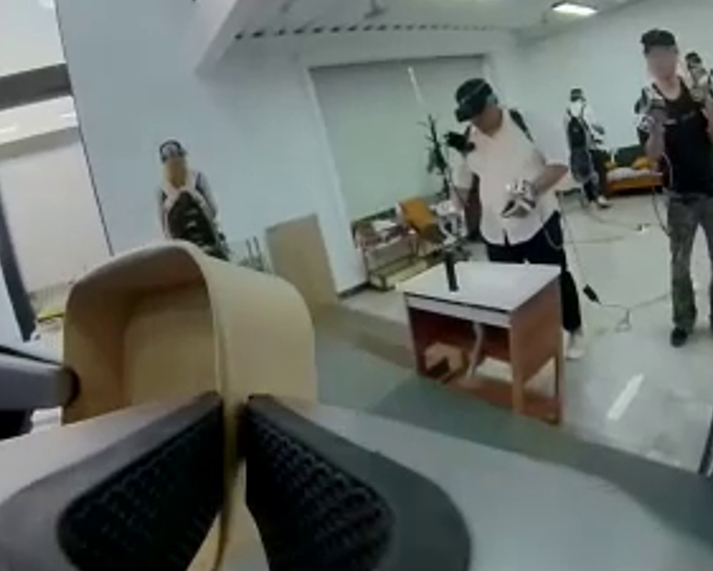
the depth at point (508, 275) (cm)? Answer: 171.4 cm
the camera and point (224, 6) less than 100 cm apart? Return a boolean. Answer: false
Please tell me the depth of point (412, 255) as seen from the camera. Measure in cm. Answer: 457.7 cm
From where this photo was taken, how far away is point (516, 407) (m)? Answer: 1.565 m
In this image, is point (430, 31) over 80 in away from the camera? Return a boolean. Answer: true
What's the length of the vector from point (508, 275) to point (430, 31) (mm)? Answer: 4471 mm
